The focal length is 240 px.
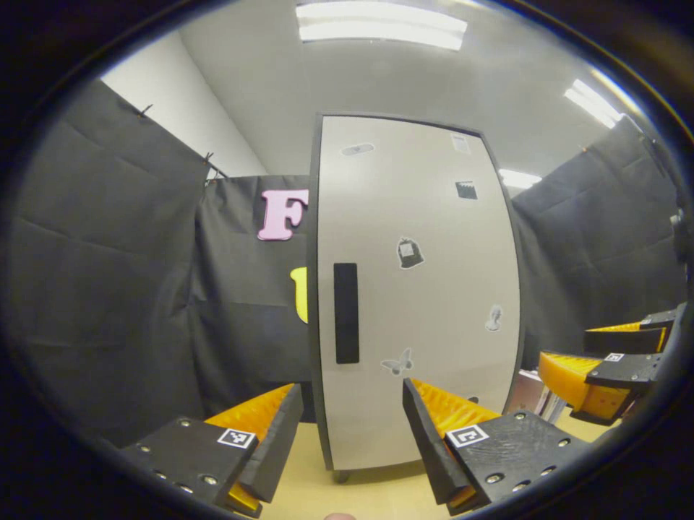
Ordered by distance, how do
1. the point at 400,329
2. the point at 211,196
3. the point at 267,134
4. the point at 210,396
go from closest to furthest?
the point at 400,329 → the point at 210,396 → the point at 211,196 → the point at 267,134

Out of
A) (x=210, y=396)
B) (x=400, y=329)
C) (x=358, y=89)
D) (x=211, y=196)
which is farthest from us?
(x=358, y=89)

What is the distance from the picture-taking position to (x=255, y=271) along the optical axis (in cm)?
101.9

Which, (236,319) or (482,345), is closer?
(482,345)

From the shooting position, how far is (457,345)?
0.259 m

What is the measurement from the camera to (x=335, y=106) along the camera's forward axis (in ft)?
5.865

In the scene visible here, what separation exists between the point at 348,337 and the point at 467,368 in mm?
179

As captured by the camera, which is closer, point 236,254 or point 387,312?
point 387,312

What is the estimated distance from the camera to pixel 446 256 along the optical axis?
0.274 m

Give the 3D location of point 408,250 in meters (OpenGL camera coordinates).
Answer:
(0.074, 0.013, -0.270)

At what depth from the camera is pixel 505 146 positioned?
1.897 m

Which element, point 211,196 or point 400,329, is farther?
point 211,196

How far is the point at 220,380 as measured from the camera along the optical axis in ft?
2.722

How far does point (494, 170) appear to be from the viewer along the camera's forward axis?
0.309 metres

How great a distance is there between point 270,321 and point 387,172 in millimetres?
882

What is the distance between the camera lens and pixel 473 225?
0.285 meters

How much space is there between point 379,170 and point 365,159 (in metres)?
0.026

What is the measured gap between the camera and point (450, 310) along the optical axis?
0.867 ft

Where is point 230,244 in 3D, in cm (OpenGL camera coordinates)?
(-58.0, 9.0, -104.6)

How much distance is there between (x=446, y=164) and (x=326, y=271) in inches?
9.96

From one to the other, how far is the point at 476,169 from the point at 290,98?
2.219 meters

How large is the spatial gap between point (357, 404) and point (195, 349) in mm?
994

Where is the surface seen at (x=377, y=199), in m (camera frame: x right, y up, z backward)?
(0.038, 0.085, -0.277)
